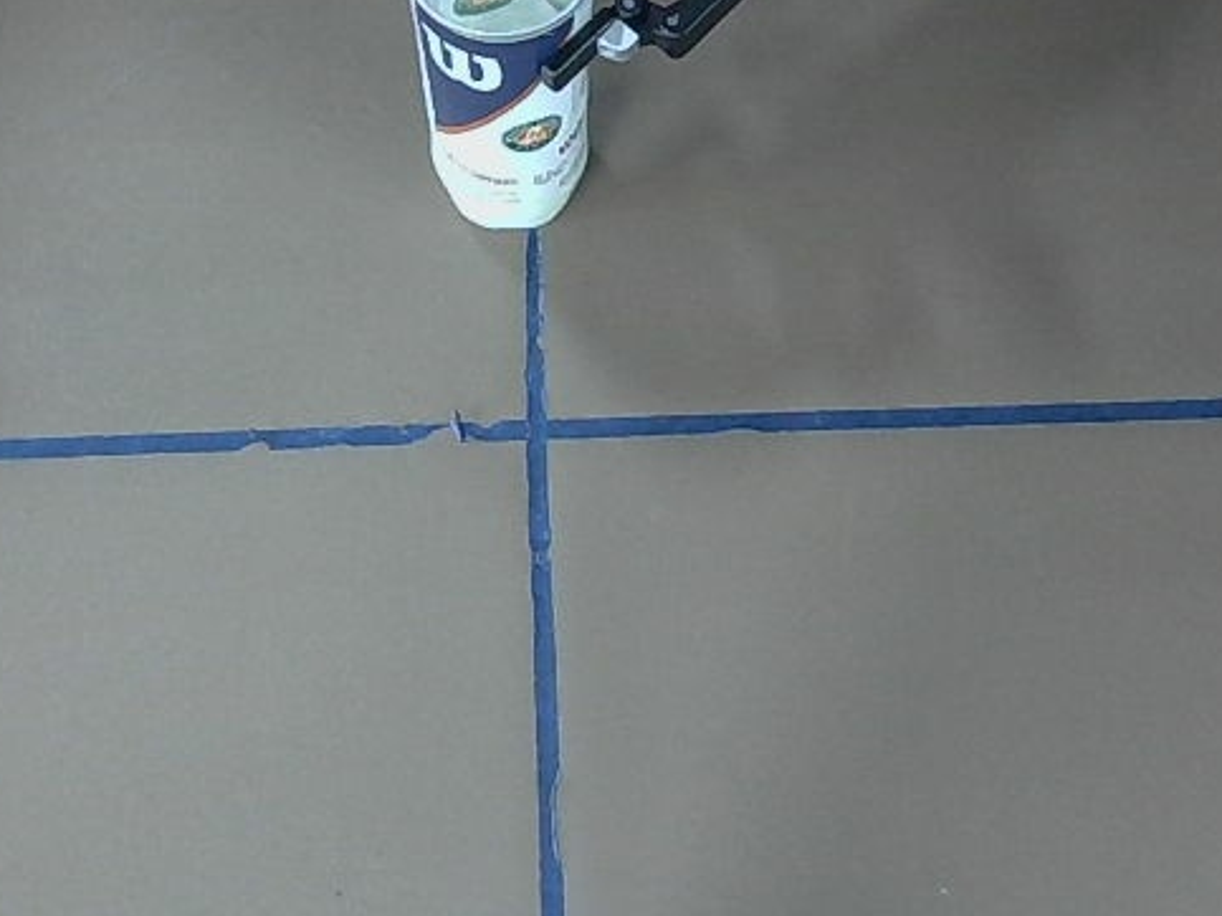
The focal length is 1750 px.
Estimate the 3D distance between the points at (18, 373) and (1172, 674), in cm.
56.0
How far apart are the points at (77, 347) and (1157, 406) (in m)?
0.525
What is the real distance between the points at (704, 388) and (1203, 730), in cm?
27.4
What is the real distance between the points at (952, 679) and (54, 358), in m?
0.450
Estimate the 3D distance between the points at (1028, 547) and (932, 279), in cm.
14.1
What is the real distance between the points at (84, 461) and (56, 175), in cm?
15.3
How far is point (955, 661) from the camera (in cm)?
79.9
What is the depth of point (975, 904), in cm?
75.5
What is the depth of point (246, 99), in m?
0.896
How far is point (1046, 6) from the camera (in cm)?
94.6
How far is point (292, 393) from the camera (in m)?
0.839
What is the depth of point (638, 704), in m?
0.784
